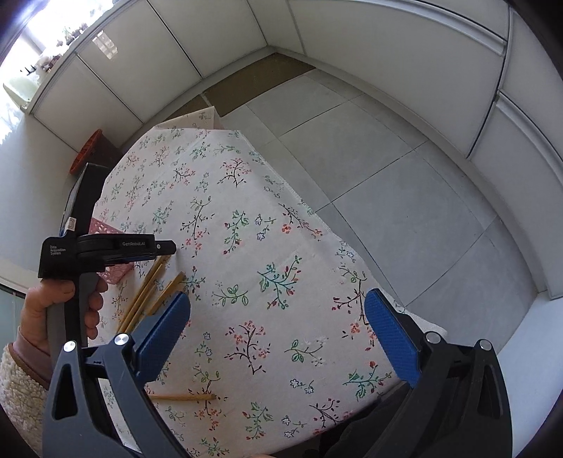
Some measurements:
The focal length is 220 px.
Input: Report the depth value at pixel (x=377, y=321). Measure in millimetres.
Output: about 94 millimetres
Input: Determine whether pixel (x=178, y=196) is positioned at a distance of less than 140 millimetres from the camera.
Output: no
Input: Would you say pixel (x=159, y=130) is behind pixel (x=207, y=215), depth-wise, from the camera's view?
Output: yes
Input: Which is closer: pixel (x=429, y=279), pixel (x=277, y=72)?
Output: pixel (x=429, y=279)
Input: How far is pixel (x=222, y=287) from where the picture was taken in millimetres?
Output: about 230 millimetres
